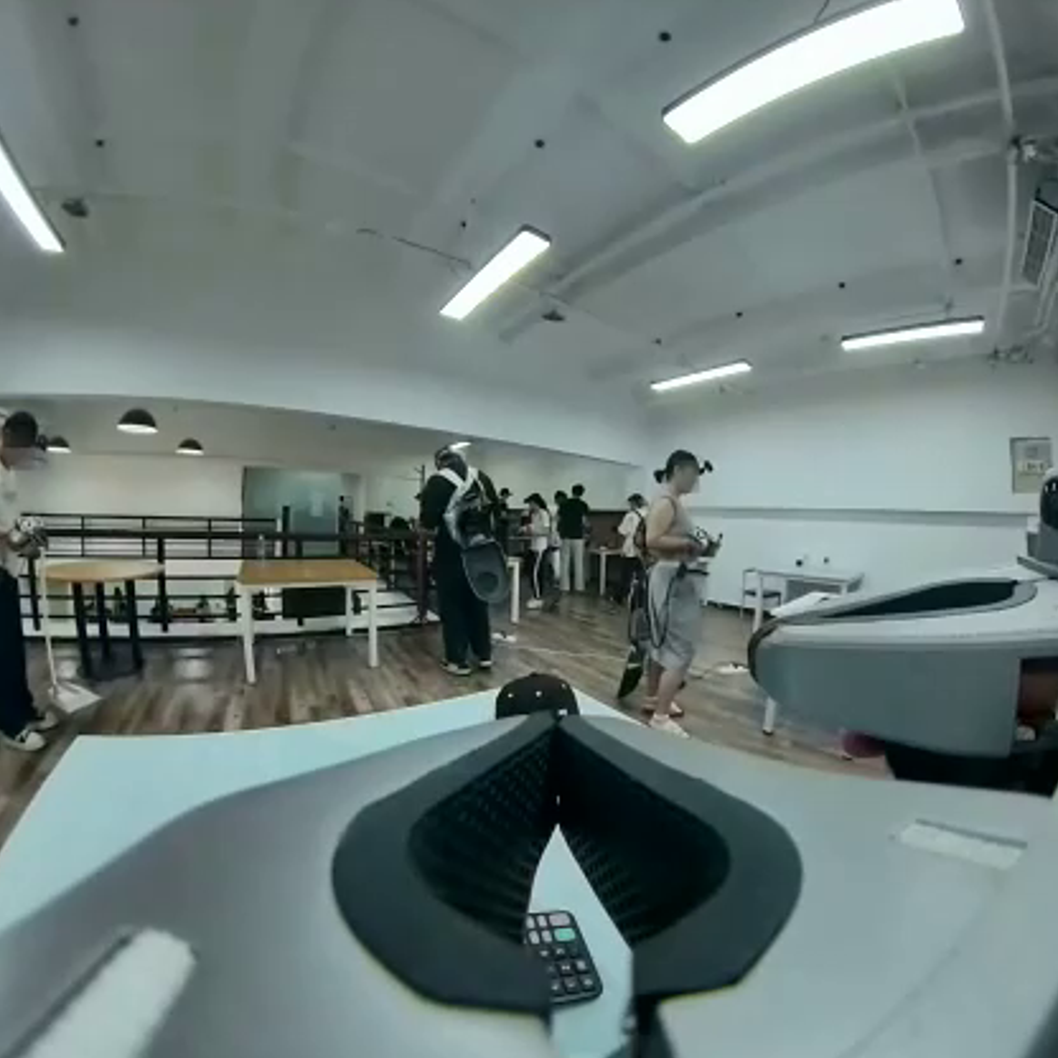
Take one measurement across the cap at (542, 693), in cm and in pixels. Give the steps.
Actual size ≈ 16.2 cm
Opposite edges: (498, 697), (574, 691)
Size in the image = √((574 - 498)² + (697 - 691)²) = 76 px
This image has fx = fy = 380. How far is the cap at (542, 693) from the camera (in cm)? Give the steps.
Distance = focal length × actual size / size in the image = 380 × 16.2 / 76 = 81.0 cm
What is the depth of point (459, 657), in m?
2.83
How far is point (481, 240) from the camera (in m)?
2.82
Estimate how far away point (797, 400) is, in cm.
437.9
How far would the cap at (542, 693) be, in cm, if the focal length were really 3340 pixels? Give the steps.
Distance = focal length × actual size / size in the image = 3340 × 16.2 / 76 = 711.9 cm
